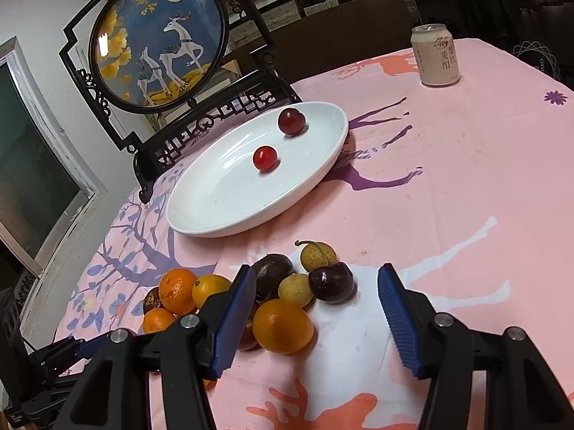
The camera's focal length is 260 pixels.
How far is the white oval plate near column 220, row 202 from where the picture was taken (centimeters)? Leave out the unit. 31.3
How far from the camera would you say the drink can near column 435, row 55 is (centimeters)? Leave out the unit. 29.8
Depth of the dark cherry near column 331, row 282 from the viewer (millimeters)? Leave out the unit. 157
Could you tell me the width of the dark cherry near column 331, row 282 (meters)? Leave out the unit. 0.028
